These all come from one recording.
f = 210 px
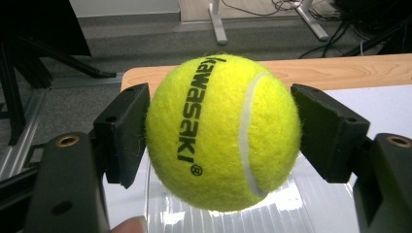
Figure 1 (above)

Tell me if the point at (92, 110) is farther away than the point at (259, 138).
yes
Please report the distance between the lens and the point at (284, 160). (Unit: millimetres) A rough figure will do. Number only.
84
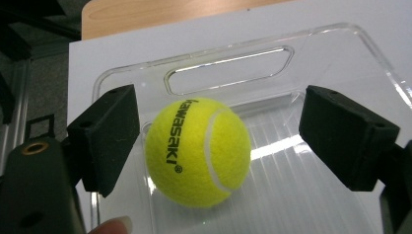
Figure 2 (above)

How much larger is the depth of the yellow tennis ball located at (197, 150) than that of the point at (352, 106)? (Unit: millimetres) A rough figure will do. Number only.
32
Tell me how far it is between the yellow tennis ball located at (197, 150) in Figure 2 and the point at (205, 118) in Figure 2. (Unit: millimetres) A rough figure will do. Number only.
18
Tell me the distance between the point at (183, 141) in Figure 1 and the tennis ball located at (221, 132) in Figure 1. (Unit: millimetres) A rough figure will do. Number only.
15
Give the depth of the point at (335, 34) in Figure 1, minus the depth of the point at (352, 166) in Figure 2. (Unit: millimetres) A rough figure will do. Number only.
1520
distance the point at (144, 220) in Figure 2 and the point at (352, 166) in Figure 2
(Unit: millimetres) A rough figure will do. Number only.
133
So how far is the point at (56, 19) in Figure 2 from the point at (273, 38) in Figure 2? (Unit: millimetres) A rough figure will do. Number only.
1445
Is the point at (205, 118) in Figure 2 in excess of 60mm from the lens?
yes
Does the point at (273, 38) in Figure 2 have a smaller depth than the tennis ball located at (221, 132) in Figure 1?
no
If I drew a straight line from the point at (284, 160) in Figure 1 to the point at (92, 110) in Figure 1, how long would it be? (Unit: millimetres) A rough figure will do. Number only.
1182
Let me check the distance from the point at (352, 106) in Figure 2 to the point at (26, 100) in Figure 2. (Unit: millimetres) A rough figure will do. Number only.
1233
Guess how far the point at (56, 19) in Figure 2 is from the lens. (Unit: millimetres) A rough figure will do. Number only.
1175
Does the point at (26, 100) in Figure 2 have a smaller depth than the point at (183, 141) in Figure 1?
no
